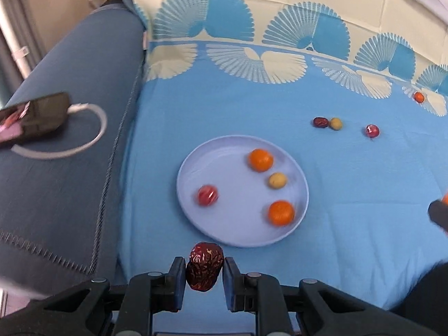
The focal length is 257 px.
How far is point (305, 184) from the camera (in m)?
0.377
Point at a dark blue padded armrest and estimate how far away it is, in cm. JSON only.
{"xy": [50, 191], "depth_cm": 24.1}
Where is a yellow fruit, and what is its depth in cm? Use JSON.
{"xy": [335, 124], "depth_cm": 47.1}
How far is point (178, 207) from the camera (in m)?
0.377
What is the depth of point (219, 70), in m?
0.579
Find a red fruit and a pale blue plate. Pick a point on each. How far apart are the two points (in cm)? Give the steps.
Red fruit: at (208, 195), depth ≈ 36.5 cm
Pale blue plate: at (222, 153), depth ≈ 42.7 cm
Gap in the image plane ≈ 7.6 cm
Depth gap = 42.7 − 36.5 = 6.2 cm
Straight-line distance = √(gap in the image plane² + depth gap²) = √(7.6² + 6.2²) = 9.8 cm
